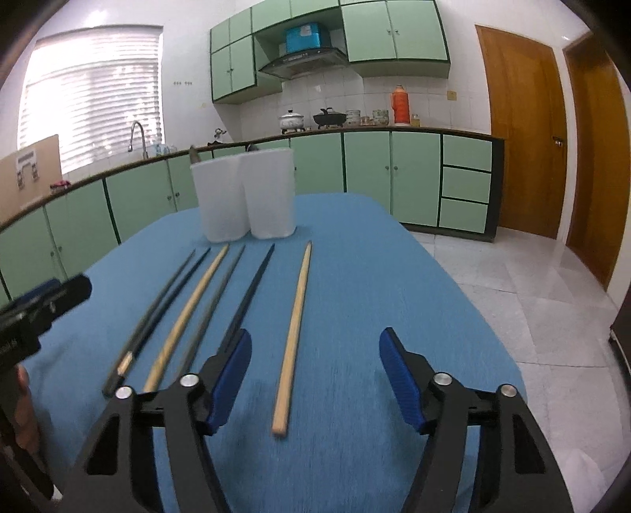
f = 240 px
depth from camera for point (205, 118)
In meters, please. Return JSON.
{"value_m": 1.99}
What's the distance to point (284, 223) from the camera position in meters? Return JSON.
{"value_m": 0.33}
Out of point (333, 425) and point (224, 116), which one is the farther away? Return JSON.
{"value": "point (224, 116)"}
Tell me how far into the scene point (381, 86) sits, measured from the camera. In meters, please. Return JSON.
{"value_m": 1.67}
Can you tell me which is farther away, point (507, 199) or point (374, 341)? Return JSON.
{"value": "point (507, 199)"}
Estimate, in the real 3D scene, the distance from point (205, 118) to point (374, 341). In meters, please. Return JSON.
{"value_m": 2.72}
